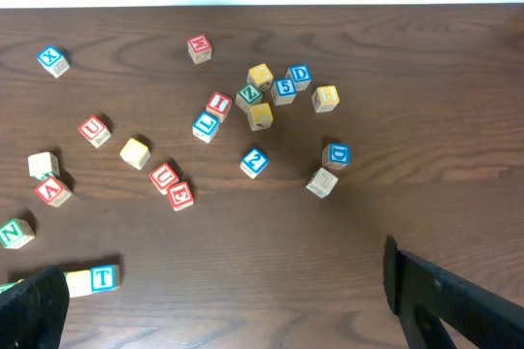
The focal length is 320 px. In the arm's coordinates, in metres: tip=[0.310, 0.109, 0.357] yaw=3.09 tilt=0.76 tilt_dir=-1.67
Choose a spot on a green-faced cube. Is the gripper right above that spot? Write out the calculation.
Green-faced cube: at (15, 233)
Spot straight below the gripper: (209, 283)
Error right in the picture ≈ -0.257 m
Error up in the picture ≈ 0.060 m
Picture right, in the arm's axes = (cos(yaw), sin(yaw)) = (cos(3.09), sin(3.09)) = (-0.999, 0.052)
Picture up, in the arm's axes = (-sin(yaw), cos(yaw)) = (-0.052, -0.999)
Move = error right * picture right + error up * picture up = -0.257 * (-0.999, 0.052) + 0.060 * (-0.052, -0.999) = (0.254, -0.073) m
Goal = tip + move = (0.310, 0.109) + (0.254, -0.073) = (0.564, 0.036) m
Length of the move = sqrt(0.254^2 + (-0.073)^2) = 0.264 m
Lined up (within 0.02 m)? 0.264 >= 0.02, so no
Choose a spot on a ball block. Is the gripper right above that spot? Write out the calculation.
Ball block: at (323, 180)
Spot straight below the gripper: (209, 283)
Error right in the picture ≈ 0.164 m
Error up in the picture ≈ 0.142 m
Picture right, in the arm's axes = (cos(yaw), sin(yaw)) = (cos(3.09), sin(3.09)) = (-0.999, 0.052)
Picture up, in the arm's axes = (-sin(yaw), cos(yaw)) = (-0.052, -0.999)
Move = error right * picture right + error up * picture up = 0.164 * (-0.999, 0.052) + 0.142 * (-0.052, -0.999) = (-0.171, -0.133) m
Goal = tip + move = (0.310, 0.109) + (-0.171, -0.133) = (0.139, -0.024) m
Length of the move = sqrt((-0.171)^2 + (-0.133)^2) = 0.217 m
Lined up (within 0.02 m)? 0.217 >= 0.02, so no
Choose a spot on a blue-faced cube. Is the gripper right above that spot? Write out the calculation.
Blue-faced cube: at (207, 122)
Spot straight below the gripper: (209, 283)
Error right in the picture ≈ -0.007 m
Error up in the picture ≈ 0.227 m
Picture right, in the arm's axes = (cos(yaw), sin(yaw)) = (cos(3.09), sin(3.09)) = (-0.999, 0.052)
Picture up, in the arm's axes = (-sin(yaw), cos(yaw)) = (-0.052, -0.999)
Move = error right * picture right + error up * picture up = -0.007 * (-0.999, 0.052) + 0.227 * (-0.052, -0.999) = (-0.005, -0.227) m
Goal = tip + move = (0.310, 0.109) + (-0.005, -0.227) = (0.305, -0.118) m
Length of the move = sqrt((-0.005)^2 + (-0.227)^2) = 0.227 m
Lined up (within 0.02 m)? 0.227 >= 0.02, so no
